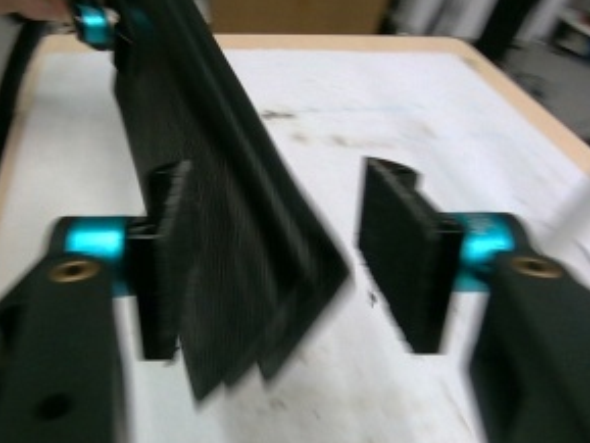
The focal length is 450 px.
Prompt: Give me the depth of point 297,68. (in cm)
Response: 50.8

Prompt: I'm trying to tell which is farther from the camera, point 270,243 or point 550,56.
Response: point 550,56

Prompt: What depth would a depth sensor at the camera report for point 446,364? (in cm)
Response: 27.4

